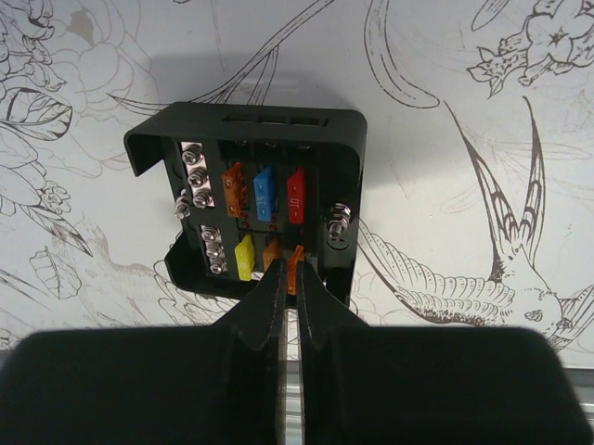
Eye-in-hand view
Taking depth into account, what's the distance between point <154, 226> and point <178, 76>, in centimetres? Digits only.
9.2
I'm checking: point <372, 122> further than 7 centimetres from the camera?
yep
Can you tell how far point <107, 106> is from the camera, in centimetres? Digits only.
16.7
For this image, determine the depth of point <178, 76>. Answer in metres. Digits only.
0.150
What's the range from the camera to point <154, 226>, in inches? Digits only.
8.2
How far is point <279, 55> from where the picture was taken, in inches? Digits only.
5.3
